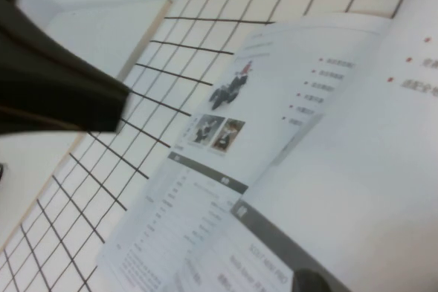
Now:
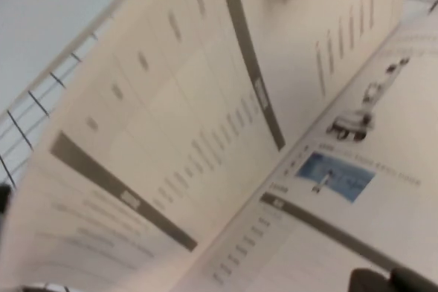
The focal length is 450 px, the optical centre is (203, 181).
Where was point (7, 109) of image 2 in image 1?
[52, 174]
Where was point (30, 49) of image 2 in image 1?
hidden
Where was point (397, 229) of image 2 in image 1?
out of view
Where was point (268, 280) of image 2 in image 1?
out of view
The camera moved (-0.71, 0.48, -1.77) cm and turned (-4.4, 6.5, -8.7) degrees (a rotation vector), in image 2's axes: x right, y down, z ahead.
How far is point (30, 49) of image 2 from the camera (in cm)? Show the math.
In image 1: hidden, so can't triangulate
Estimated depth ≈ 75.4 cm
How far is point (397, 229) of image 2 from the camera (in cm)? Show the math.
In image 1: out of view, so can't triangulate
Estimated depth ≈ 24.7 cm
